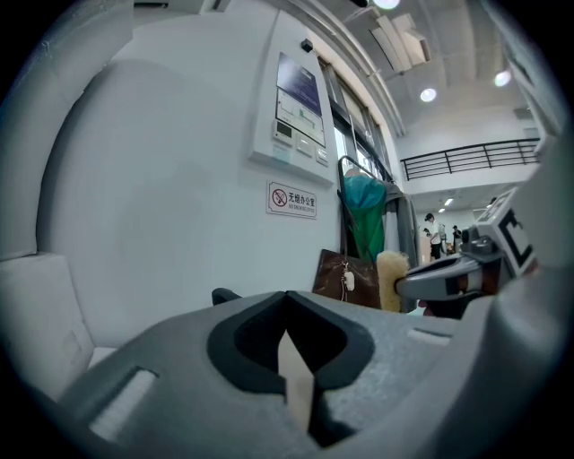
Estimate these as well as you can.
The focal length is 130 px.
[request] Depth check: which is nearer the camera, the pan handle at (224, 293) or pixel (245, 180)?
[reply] the pan handle at (224, 293)
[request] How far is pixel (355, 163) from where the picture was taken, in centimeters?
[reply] 76.9cm
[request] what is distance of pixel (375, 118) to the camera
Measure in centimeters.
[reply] 304.2cm
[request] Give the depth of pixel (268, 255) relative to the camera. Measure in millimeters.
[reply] 432mm
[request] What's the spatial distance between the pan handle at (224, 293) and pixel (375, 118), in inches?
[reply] 208.6in
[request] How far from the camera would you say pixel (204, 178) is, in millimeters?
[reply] 319mm
